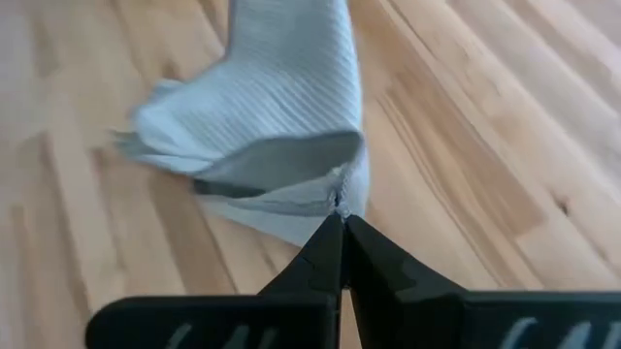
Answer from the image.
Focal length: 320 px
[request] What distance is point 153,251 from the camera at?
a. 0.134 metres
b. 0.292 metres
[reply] b. 0.292 metres
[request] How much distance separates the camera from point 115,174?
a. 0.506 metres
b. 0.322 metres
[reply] b. 0.322 metres
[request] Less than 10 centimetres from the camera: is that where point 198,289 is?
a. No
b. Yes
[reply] a. No
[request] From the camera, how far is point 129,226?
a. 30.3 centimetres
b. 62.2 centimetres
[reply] a. 30.3 centimetres
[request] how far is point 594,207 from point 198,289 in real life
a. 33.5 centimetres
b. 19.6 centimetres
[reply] a. 33.5 centimetres
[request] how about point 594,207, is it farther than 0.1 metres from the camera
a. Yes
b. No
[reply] a. Yes
